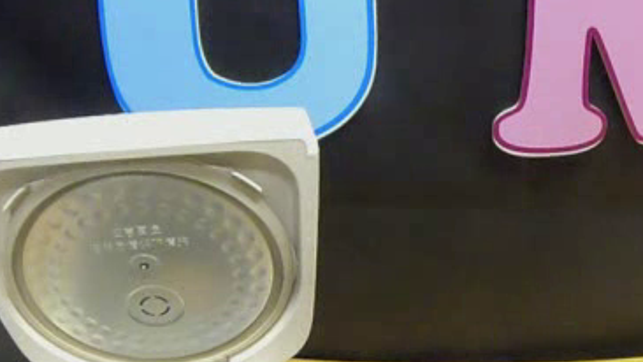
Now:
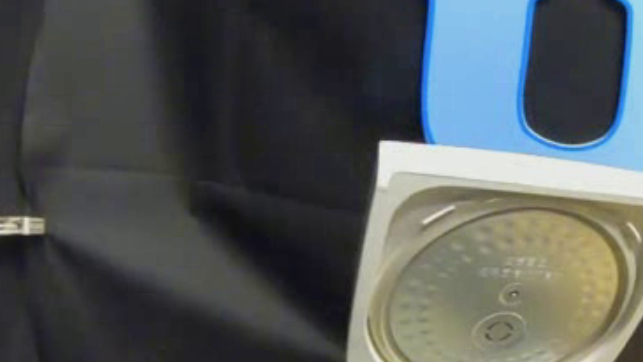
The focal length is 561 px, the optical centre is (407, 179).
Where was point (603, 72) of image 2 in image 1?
[279, 0]
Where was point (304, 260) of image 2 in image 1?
hidden
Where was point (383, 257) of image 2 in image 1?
out of view
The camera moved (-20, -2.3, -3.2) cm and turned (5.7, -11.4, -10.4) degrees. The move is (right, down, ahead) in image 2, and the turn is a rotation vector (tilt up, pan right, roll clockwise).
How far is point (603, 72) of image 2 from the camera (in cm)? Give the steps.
Same point in image 1: (279, 0)
Lens distortion: too large to triangulate
Depth by eye ≈ 56.6 cm
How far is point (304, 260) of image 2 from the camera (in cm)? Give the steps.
Same point in image 1: hidden, so can't triangulate
Depth by eye ≈ 72.3 cm
